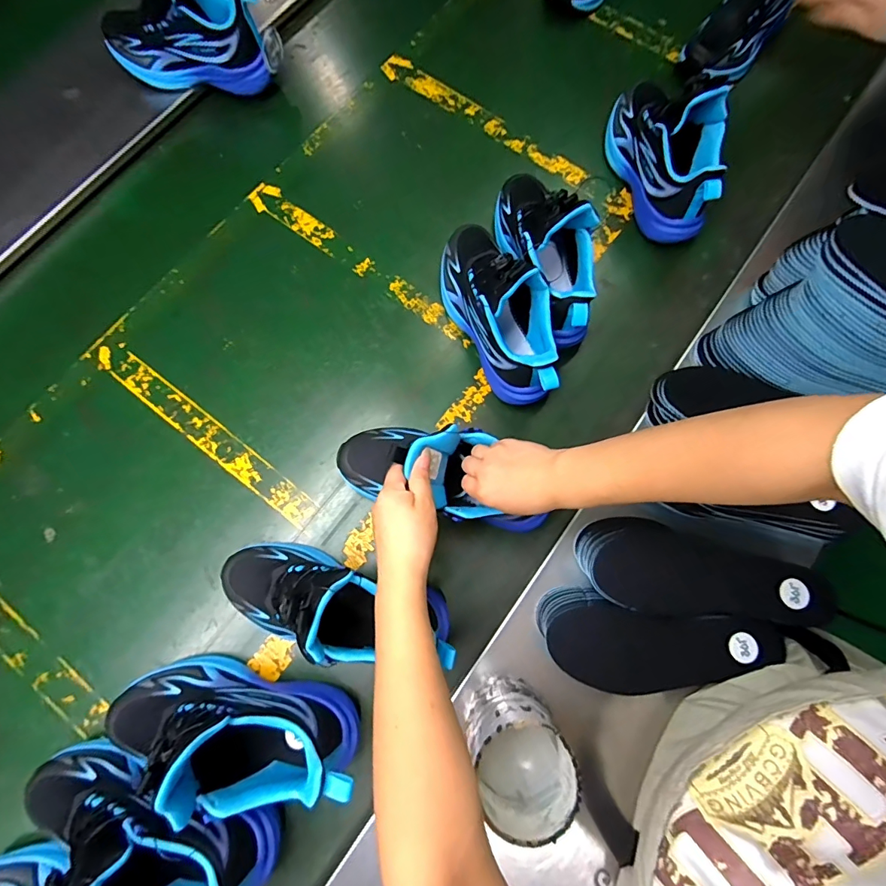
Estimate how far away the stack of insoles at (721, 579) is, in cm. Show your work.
Edges: (574, 545), (827, 623)
Physical span across the line of sight ≈ 26.8 cm
Apparent span = √((827 − 574)² + (623 − 545)²) = 265 px
Focal length ≈ 440 px
Depth = focal length × physical span / apparent span = 440 × 26.8 / 265 = 44.5 cm
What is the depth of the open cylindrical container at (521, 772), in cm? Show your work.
Edges: (501, 676), (541, 846)
Physical span across the line of sight ≈ 15.3 cm
Apparent span = √((541 − 501)² + (846 − 676)²) = 175 px
Depth = focal length × physical span / apparent span = 440 × 15.3 / 175 = 38.5 cm
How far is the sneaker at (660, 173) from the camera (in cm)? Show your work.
Edges: (655, 84), (655, 243)
Physical span across the line of sight ≈ 19.8 cm
Apparent span = 243 − 84 = 159 px
Depth = focal length × physical span / apparent span = 440 × 19.8 / 159 = 54.8 cm
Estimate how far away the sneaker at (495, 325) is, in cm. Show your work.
Edges: (458, 228), (553, 390)
Physical span across the line of sight ≈ 21.7 cm
Apparent span = √((553 − 458)² + (390 − 228)²) = 188 px
Depth = focal length × physical span / apparent span = 440 × 21.7 / 188 = 50.8 cm
